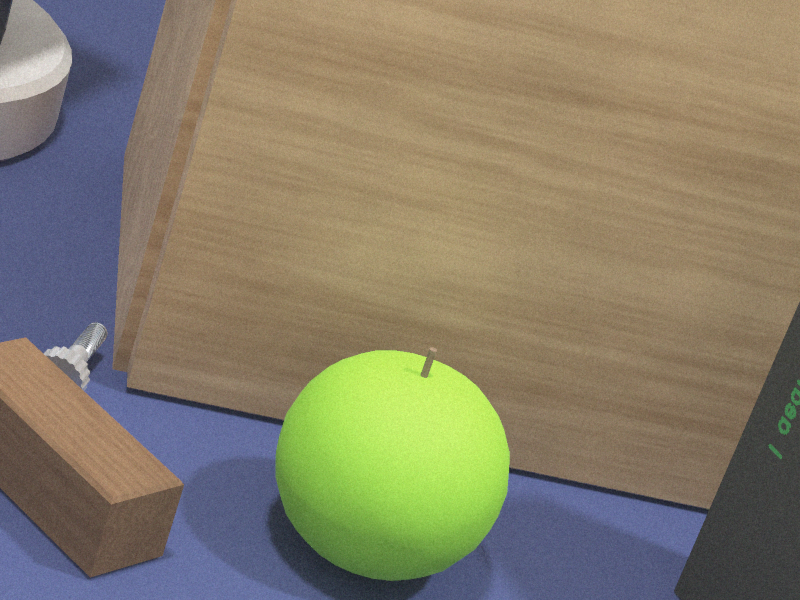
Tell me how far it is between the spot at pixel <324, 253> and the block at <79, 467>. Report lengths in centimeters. 12.7 cm.
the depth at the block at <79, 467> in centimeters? 73.7 cm.
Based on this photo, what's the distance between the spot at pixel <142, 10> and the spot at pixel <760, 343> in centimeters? 40.7 cm.
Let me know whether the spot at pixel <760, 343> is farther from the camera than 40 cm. Yes.
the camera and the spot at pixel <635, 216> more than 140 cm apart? No.
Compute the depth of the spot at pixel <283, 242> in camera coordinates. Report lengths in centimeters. 81.3 cm.
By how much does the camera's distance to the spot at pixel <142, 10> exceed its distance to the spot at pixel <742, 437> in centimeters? 33.0 cm.
